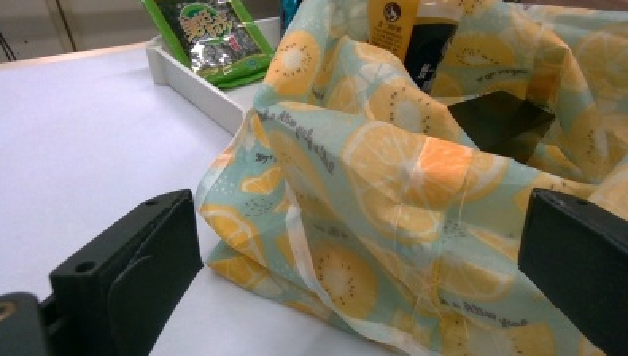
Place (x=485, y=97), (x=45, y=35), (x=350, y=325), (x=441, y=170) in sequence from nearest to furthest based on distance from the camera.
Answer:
1. (x=441, y=170)
2. (x=350, y=325)
3. (x=485, y=97)
4. (x=45, y=35)

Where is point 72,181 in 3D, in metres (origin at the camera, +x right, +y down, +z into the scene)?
(-0.163, 0.003, 0.235)

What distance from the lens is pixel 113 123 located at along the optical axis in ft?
0.954

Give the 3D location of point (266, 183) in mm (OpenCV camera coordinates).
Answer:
(-27, 3, 196)

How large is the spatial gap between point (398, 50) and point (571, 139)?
0.133m

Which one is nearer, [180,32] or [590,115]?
[590,115]

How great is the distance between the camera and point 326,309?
0.166 meters

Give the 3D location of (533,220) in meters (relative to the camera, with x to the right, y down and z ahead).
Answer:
(0.054, 0.010, 0.083)

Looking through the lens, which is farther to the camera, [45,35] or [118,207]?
[45,35]

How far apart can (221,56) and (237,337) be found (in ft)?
0.934

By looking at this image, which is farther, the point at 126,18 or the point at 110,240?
the point at 126,18

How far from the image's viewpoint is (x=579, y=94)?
0.211 m

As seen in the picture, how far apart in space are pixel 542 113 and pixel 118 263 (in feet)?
0.941

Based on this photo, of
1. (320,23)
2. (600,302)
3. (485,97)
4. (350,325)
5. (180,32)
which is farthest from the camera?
(180,32)

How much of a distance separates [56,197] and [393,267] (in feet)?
0.712

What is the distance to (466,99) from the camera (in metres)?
0.274

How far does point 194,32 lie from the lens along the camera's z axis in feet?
1.159

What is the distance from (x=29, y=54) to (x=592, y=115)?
1.629 meters

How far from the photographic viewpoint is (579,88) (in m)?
0.211

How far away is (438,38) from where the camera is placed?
0.210m

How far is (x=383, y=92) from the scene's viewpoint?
15.7 cm

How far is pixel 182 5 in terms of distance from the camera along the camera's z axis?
0.356 m

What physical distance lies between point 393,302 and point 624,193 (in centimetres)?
9.8
